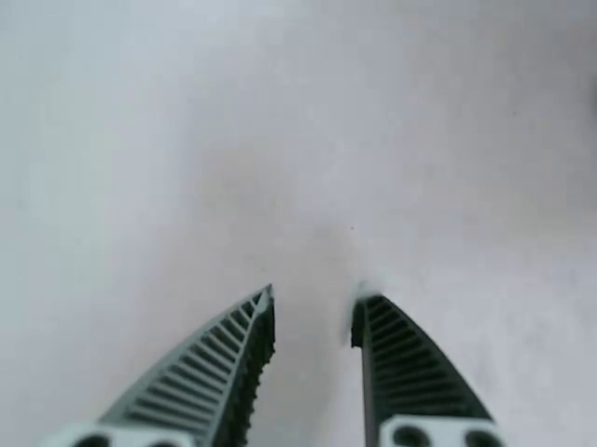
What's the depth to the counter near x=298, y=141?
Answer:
15.9 centimeters
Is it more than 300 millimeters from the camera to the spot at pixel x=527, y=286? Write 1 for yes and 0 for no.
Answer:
0
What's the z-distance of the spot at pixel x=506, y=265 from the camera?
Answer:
13.5 centimeters
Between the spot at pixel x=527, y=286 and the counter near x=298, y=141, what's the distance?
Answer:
9.1 centimeters
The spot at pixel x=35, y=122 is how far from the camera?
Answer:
21.2 centimeters
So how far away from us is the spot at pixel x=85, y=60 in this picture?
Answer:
21.0 centimeters
